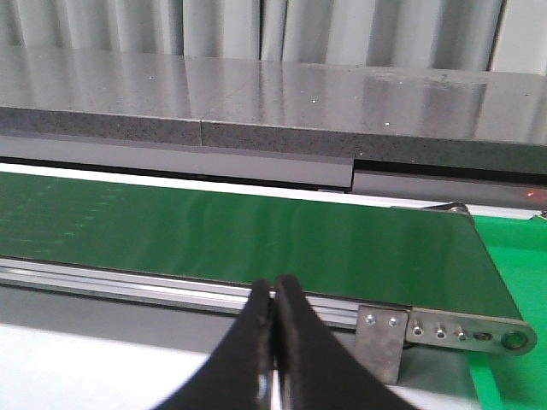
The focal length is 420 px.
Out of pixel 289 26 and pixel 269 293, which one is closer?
pixel 269 293

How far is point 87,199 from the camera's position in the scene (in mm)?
428

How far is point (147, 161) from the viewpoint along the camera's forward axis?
25.83 inches

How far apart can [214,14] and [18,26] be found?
638mm

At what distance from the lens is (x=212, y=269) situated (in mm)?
327

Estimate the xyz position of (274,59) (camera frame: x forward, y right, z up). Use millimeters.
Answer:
(1209, 12, 389)

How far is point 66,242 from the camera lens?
14.06 inches

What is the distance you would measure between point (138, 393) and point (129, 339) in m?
0.057

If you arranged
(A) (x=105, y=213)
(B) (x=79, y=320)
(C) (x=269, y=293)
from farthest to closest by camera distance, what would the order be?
(A) (x=105, y=213), (B) (x=79, y=320), (C) (x=269, y=293)

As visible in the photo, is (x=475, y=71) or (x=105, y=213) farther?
(x=475, y=71)

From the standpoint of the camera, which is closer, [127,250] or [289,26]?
[127,250]

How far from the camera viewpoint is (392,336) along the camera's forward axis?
0.300 metres

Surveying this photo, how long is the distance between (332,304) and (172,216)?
0.179 m

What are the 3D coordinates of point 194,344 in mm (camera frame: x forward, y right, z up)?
(353, -64, -125)

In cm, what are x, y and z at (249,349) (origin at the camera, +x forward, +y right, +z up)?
(7.8, -0.4, -2.9)

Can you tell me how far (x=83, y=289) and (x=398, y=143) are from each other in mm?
422

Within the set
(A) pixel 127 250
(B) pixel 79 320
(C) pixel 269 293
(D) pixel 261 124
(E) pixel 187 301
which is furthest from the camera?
(D) pixel 261 124

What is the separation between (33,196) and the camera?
1.412ft

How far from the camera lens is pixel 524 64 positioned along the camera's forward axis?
3.564 ft

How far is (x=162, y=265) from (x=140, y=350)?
76 mm

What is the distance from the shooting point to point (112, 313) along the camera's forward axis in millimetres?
383

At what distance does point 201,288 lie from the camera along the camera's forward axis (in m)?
0.315

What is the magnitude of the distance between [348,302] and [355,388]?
24.4 cm
